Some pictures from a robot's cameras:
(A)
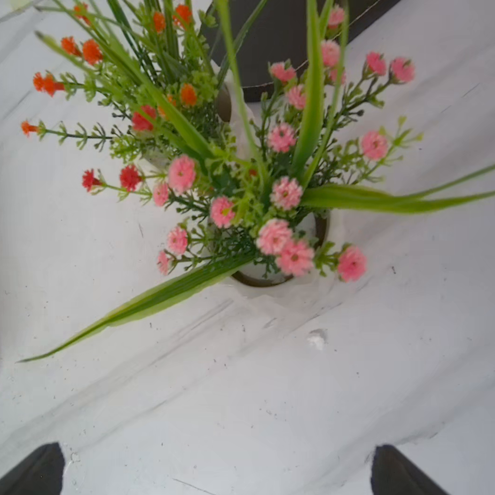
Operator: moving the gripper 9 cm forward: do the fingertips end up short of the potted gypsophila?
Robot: No.
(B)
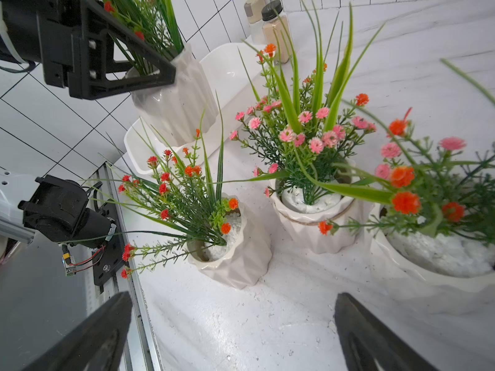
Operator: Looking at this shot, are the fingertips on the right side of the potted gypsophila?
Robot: Yes.
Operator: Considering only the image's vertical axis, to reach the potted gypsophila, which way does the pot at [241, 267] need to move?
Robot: Up.
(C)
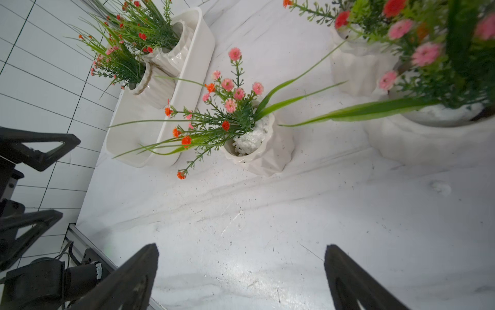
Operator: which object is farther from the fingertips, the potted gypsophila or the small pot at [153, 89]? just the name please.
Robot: The small pot.
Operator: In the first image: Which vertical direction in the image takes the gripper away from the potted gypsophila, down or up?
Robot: Down.
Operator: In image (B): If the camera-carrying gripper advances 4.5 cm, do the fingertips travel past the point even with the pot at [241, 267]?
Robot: No.
